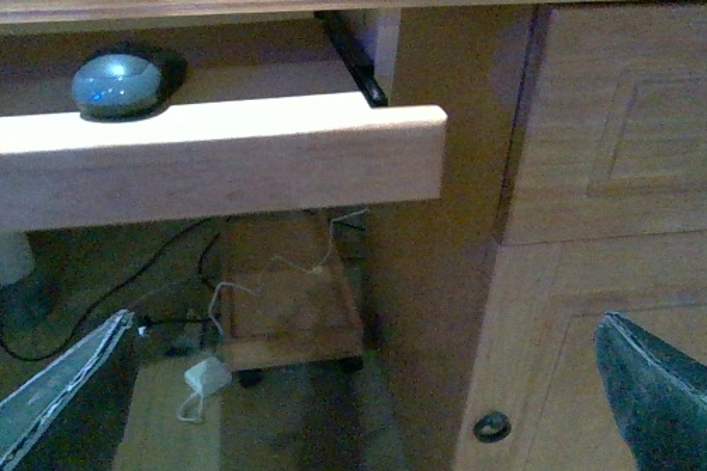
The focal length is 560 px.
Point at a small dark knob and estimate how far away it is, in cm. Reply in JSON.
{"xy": [492, 428], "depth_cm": 60.6}
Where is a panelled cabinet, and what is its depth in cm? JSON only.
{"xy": [626, 158], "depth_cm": 43.8}
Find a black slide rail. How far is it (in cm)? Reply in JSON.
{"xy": [353, 54], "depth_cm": 37.6}
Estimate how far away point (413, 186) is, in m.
0.304
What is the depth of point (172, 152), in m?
0.277
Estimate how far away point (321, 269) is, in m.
1.169
